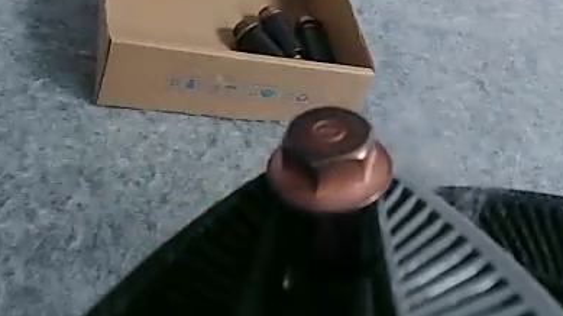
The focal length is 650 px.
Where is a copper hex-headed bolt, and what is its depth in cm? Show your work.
Pixel: (330, 167)
Edge pixels: (269, 160), (390, 160)
Size in the image = 390 − 269 = 121 px
True size ≈ 2.3 cm
Depth = focal length × true size / size in the image = 650 × 2.3 / 121 = 12.4 cm
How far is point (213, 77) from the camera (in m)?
0.346
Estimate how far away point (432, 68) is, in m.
0.478
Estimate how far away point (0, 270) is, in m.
0.267
